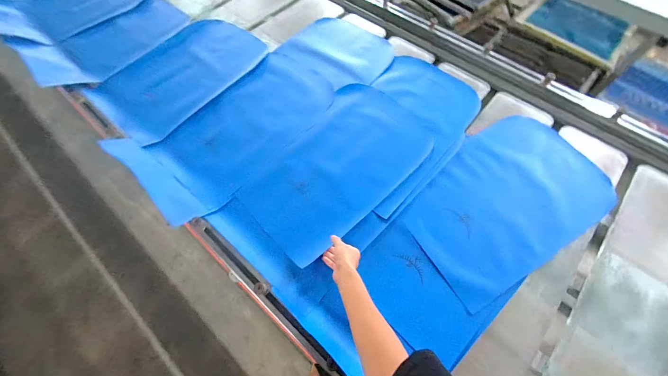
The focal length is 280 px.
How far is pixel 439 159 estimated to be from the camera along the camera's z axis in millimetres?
867

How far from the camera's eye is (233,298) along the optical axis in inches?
58.46

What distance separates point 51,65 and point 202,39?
56.2 centimetres

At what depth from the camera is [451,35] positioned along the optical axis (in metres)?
1.13

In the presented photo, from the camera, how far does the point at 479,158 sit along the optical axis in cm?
86.1

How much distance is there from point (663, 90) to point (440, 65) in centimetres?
165.1

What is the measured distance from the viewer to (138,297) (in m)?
1.50

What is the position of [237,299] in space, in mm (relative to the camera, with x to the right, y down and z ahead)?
(-505, 579, 1485)

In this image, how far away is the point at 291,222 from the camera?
0.79 meters

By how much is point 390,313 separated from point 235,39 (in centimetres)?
113.6

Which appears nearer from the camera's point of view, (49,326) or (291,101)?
(291,101)

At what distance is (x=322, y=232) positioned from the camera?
76.6 cm

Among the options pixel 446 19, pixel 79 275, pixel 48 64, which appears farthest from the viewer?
pixel 446 19

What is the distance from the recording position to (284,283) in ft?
2.26

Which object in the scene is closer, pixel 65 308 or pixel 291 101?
pixel 291 101

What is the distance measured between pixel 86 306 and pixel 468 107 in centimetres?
202.5

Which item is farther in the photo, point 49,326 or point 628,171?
point 49,326

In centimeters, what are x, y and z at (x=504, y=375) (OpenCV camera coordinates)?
(37.0, 40.8, 61.9)

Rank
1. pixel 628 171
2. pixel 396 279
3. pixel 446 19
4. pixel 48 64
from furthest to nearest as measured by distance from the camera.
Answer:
pixel 446 19 > pixel 48 64 > pixel 628 171 > pixel 396 279

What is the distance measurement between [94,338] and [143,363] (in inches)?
11.45

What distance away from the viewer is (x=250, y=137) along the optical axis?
0.93 metres

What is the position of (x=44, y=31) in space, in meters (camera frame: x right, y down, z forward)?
(-1.180, -0.639, 1.162)

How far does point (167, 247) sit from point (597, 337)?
5.807 ft
